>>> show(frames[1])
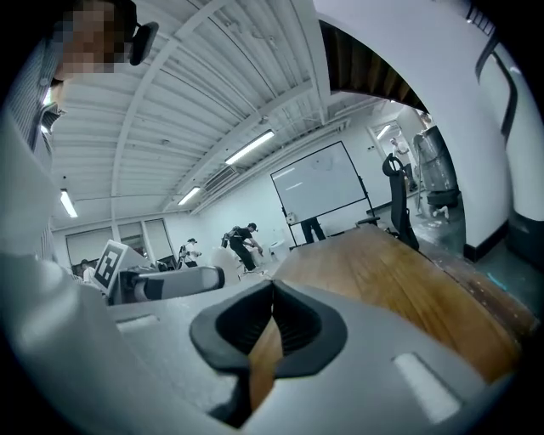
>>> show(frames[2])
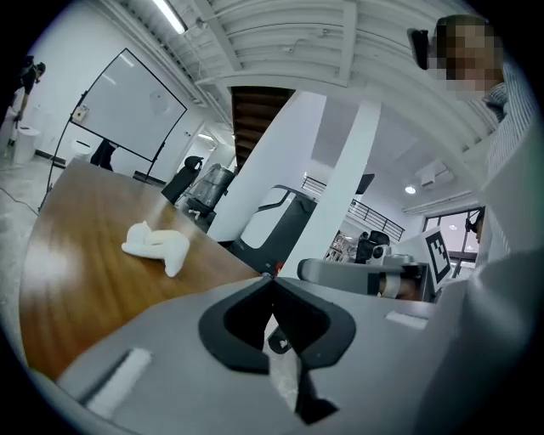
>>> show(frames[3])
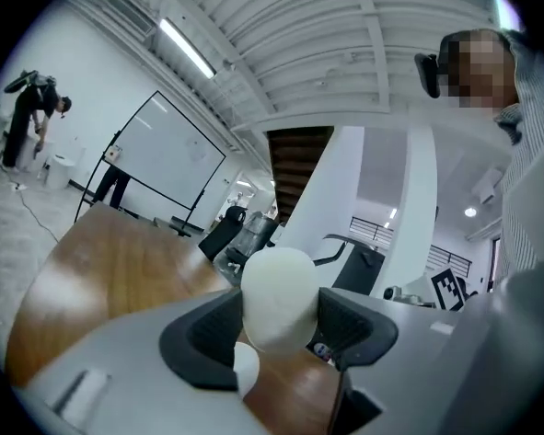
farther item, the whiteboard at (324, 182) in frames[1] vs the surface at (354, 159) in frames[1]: The surface at (354, 159) in frames[1].
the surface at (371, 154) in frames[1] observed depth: 2.57 m.
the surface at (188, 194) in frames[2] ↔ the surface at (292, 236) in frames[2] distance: 2.41 m.
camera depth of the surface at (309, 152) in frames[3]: 2.24 m.
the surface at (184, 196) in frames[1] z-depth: 3.24 m.
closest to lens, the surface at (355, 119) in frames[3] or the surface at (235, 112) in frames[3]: The surface at (355, 119) in frames[3].
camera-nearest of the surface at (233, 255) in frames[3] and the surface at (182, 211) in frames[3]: The surface at (233, 255) in frames[3].
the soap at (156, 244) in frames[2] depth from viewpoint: 0.23 m.
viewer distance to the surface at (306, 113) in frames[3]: 1.58 m.
